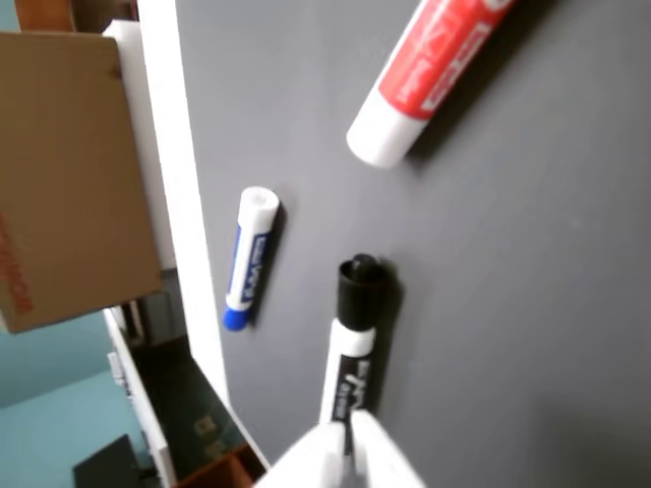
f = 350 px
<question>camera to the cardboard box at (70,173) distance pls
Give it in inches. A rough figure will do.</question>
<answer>Approximately 21 inches.</answer>
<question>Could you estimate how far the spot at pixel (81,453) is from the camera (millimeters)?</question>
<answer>Approximately 2705 millimeters.</answer>
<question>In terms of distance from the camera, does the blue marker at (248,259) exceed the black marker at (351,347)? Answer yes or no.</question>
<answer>Yes.</answer>
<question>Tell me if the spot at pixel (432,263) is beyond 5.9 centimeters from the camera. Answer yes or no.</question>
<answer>Yes.</answer>
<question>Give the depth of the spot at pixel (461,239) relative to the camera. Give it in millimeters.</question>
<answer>Approximately 113 millimeters.</answer>
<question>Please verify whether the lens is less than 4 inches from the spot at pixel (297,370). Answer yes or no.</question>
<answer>No.</answer>
